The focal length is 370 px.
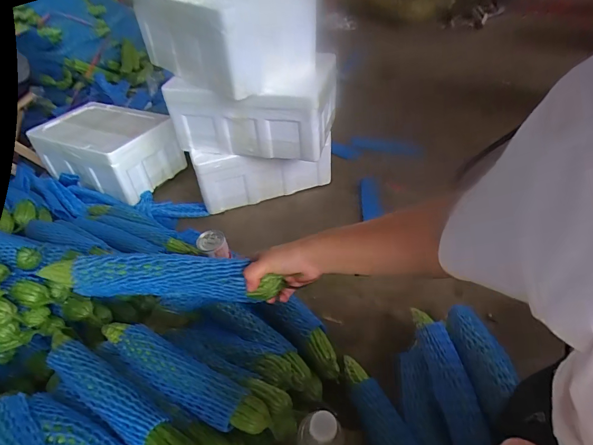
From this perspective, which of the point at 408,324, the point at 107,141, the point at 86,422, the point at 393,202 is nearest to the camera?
the point at 86,422

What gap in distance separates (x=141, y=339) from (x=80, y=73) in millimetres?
1437

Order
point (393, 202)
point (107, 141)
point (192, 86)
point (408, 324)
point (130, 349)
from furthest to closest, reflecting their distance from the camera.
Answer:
point (393, 202)
point (107, 141)
point (192, 86)
point (408, 324)
point (130, 349)

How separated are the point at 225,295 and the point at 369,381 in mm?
321

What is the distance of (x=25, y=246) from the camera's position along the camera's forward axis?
0.64m

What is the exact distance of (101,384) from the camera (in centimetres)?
51.5

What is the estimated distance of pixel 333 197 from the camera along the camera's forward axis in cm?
117.8

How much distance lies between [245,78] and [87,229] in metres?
0.61

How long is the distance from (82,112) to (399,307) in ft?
3.60

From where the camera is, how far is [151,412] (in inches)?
18.92

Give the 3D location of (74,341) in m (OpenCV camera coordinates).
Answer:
(-0.360, 0.194, 0.604)

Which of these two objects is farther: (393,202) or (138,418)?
(393,202)

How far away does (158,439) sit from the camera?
45.5cm

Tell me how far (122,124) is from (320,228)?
71.6 centimetres

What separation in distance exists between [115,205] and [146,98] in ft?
2.09

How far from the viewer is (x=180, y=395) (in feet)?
1.68

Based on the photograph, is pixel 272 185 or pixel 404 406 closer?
pixel 404 406

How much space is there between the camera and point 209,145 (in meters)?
0.96

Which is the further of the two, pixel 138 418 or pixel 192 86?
pixel 192 86

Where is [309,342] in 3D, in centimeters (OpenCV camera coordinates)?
(2.3, 21.7, 66.8)

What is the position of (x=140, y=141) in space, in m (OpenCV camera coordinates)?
(-0.435, -0.227, 1.035)

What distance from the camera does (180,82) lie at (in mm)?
934

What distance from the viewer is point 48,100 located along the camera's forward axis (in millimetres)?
1493
